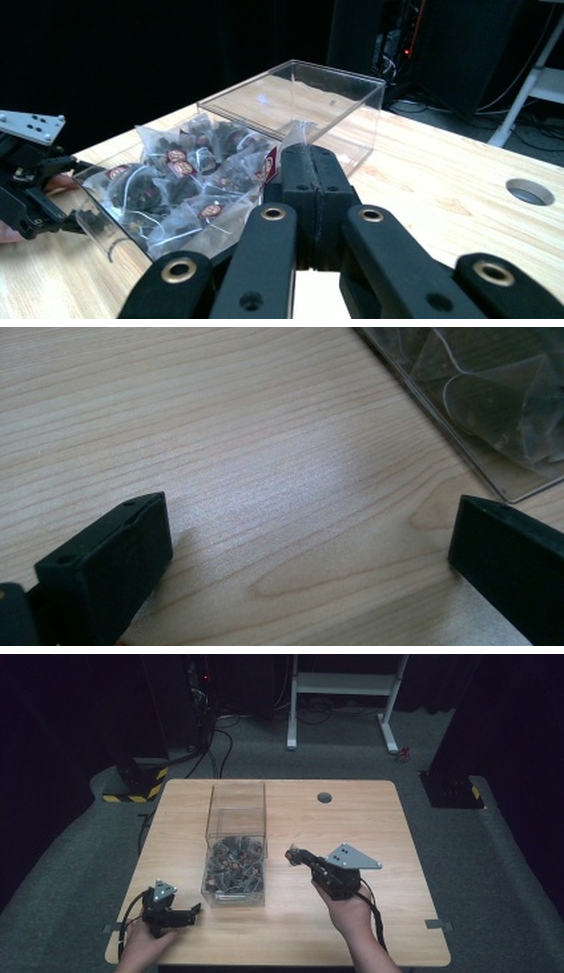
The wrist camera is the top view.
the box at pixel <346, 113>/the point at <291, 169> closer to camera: the point at <291, 169>
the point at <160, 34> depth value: 104.0 centimetres
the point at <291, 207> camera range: 7.7 centimetres
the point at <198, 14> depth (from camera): 112.9 centimetres
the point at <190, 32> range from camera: 113.3 centimetres
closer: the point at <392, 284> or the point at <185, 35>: the point at <392, 284>
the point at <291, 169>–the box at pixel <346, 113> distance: 23.2 centimetres
